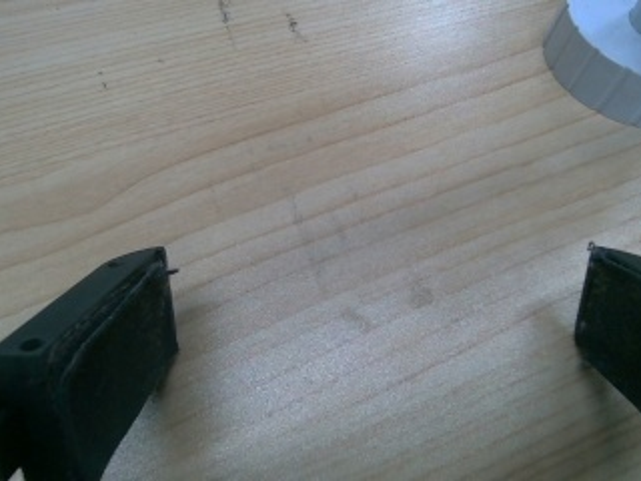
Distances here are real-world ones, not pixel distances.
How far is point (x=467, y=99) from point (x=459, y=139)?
Roughly 1.6 cm.
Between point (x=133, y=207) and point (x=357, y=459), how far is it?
Roughly 8.2 cm in a straight line.
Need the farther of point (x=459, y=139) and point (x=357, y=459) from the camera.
Point (x=459, y=139) sits farther back.
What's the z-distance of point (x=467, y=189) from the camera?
I'd estimate 11.5 cm.
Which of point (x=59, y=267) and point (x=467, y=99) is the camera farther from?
Probably point (x=467, y=99).
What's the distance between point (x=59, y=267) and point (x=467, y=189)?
Just about 10.5 cm.
